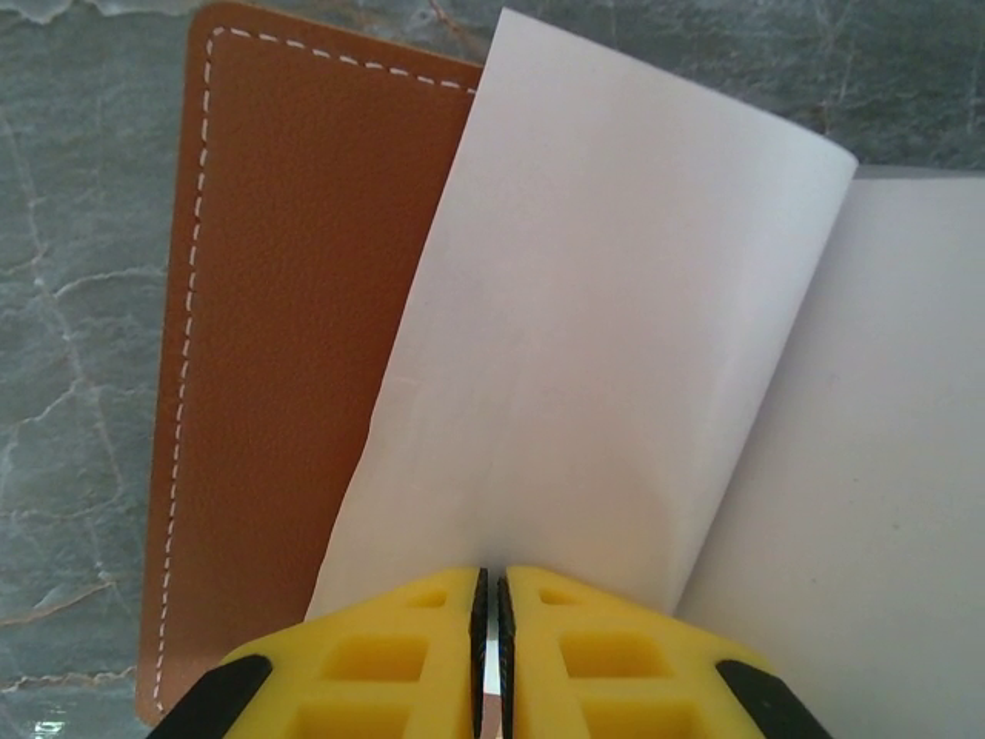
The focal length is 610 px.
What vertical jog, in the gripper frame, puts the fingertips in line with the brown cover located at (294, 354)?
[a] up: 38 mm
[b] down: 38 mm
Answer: [a]
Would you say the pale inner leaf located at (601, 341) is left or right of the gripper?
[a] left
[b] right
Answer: [b]
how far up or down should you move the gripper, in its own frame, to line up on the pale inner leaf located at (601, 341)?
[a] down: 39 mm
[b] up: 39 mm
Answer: [b]
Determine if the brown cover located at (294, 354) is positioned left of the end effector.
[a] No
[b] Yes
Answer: [b]
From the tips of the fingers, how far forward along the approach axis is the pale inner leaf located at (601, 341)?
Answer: 8 mm
